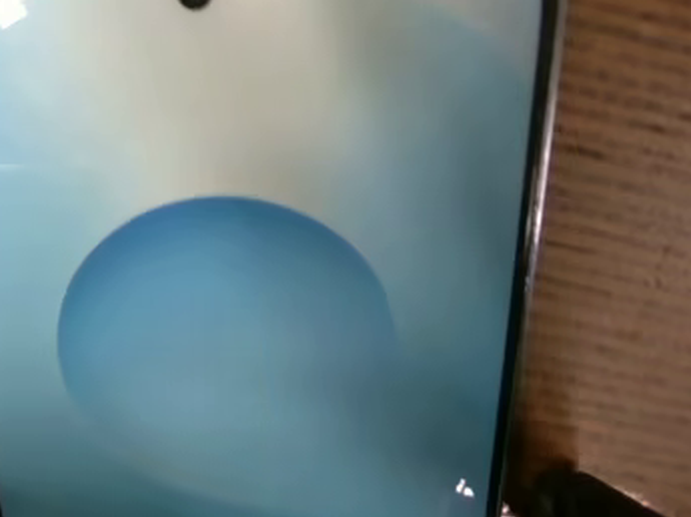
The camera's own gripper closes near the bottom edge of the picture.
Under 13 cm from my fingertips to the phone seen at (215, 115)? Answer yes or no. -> Yes
